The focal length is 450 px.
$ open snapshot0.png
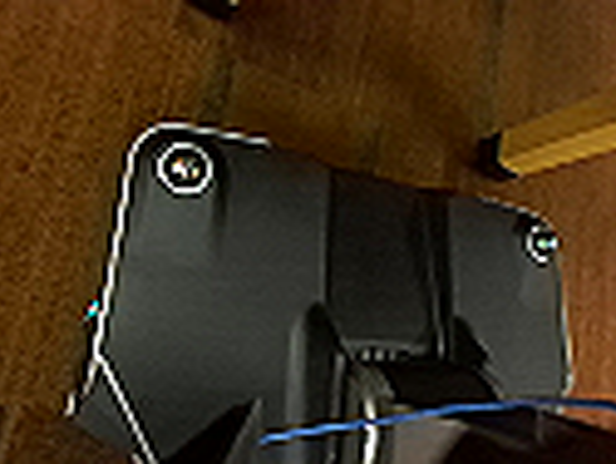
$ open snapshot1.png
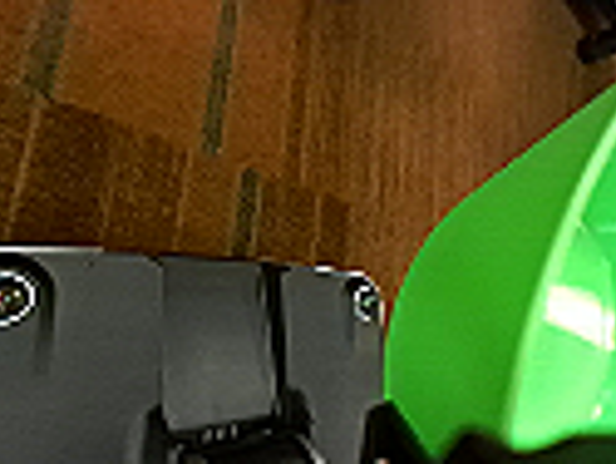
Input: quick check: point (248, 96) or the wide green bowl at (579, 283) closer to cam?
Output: wide green bowl at (579, 283)
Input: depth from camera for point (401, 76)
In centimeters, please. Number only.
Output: 141.5
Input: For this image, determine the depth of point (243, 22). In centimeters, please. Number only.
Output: 106.1
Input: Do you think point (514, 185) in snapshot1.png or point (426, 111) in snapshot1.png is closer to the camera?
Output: point (514, 185) in snapshot1.png
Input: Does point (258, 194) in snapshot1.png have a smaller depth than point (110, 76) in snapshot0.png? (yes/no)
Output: No
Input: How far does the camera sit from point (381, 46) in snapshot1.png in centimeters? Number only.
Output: 136.5
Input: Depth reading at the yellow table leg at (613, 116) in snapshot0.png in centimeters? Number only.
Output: 79.2
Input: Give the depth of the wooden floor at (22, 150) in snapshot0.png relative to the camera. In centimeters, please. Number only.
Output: 68.5
